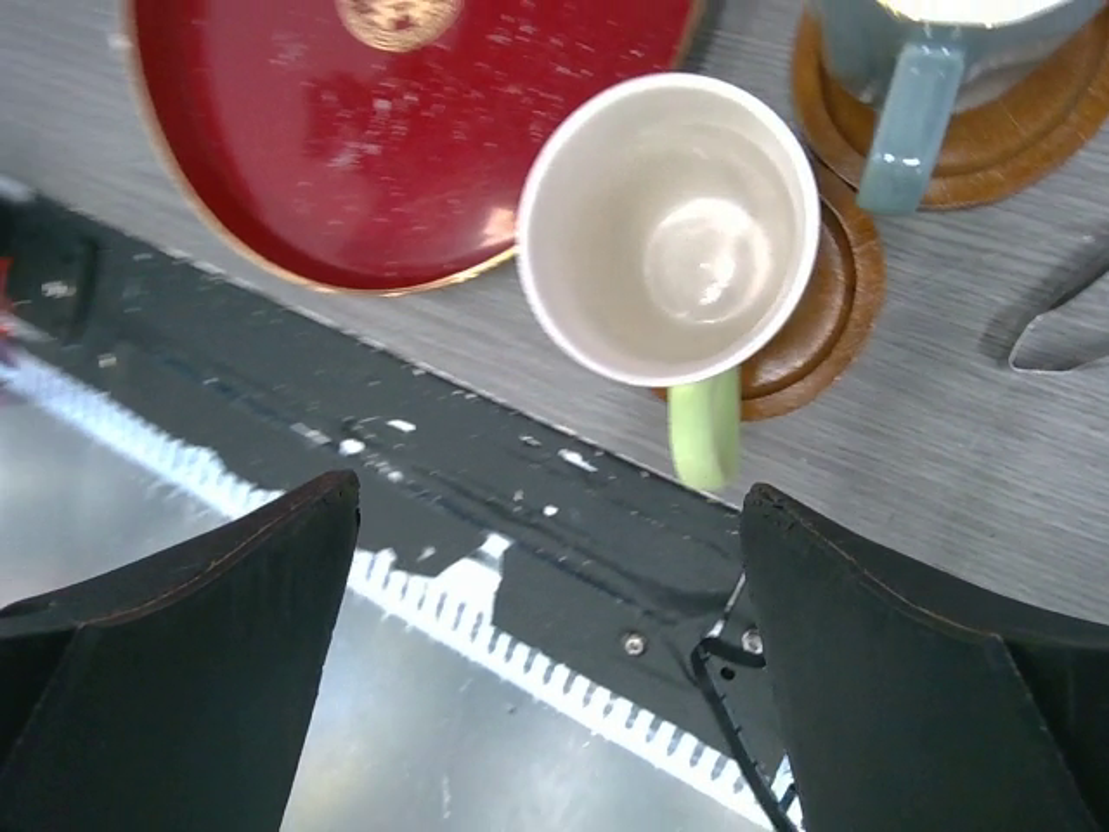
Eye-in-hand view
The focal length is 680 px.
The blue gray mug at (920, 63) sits 0.157 m from the camera.
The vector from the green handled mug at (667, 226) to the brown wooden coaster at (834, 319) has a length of 0.074 m.
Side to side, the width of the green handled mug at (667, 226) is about 0.078 m.
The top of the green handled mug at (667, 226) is 0.112 m above the table.
